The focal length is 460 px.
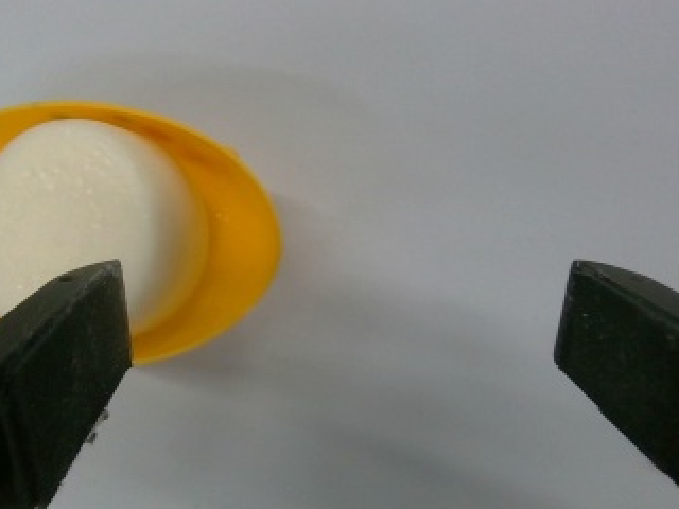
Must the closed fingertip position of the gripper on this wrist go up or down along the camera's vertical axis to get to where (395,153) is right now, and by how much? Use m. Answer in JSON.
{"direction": "up", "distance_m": 0.043}

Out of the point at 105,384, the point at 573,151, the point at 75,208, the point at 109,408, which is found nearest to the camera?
the point at 105,384

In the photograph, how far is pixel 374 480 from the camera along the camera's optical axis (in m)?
0.171

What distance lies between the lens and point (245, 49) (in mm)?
177

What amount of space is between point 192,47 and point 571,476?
0.692ft

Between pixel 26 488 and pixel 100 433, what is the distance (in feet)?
0.478

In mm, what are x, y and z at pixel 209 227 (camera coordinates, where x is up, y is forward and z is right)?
(8, 142, -41)

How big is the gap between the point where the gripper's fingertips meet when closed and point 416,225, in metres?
0.065

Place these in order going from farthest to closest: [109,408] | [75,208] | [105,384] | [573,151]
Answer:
[109,408] > [573,151] > [75,208] > [105,384]

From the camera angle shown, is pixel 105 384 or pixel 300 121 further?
pixel 300 121

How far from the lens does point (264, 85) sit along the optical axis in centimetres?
17.6

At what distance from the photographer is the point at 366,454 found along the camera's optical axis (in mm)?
172

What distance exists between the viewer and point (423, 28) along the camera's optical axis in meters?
0.168

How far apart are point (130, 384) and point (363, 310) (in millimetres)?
101

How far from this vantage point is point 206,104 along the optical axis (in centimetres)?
17.9

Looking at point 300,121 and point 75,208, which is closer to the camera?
point 75,208

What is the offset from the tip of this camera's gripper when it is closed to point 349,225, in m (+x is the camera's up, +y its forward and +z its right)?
(0.017, 0.060, 0.003)

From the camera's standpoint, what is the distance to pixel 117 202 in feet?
0.380

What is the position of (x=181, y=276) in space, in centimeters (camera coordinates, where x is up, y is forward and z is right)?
(-0.6, 12.6, -4.4)

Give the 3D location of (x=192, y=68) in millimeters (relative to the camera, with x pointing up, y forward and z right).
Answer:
(74, 180, -59)

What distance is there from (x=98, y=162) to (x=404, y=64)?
0.111 meters

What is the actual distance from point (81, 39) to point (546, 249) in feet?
0.663

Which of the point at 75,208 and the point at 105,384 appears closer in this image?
the point at 105,384

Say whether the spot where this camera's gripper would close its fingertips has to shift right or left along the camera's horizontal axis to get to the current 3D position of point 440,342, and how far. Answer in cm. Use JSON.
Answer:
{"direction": "right", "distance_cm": 3.6}

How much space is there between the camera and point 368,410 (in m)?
0.172

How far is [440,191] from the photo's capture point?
16.8 cm
